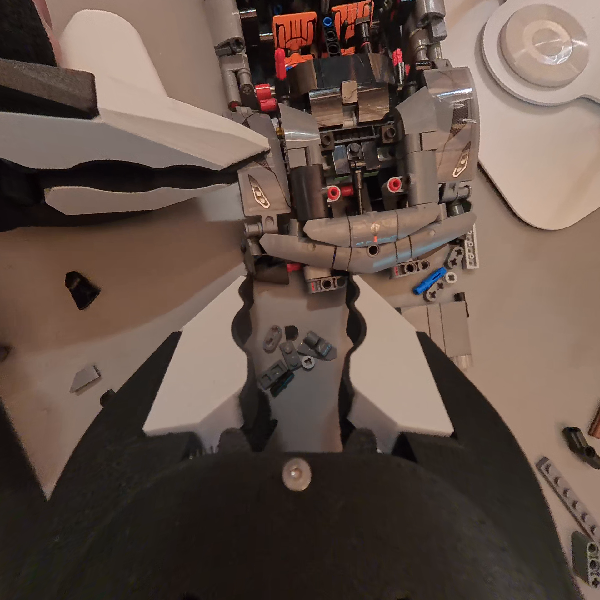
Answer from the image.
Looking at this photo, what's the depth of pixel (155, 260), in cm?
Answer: 15.3
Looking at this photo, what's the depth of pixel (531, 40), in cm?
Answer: 17.3
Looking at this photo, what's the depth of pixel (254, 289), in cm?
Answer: 15.5
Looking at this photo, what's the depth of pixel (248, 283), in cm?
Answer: 12.4
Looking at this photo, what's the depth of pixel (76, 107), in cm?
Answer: 7.5
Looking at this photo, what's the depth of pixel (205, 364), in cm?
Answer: 7.8
